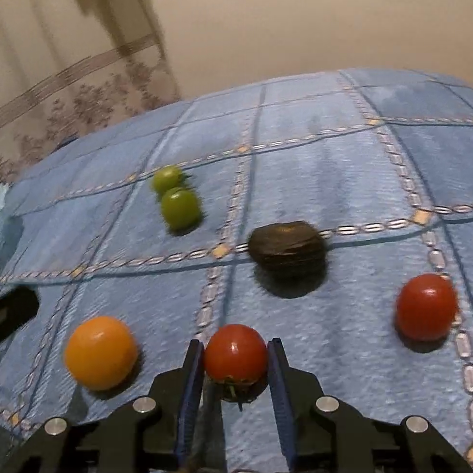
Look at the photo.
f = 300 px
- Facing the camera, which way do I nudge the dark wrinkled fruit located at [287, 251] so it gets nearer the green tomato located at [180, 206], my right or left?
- Right.
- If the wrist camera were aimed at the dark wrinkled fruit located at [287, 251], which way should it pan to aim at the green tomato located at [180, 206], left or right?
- Left.
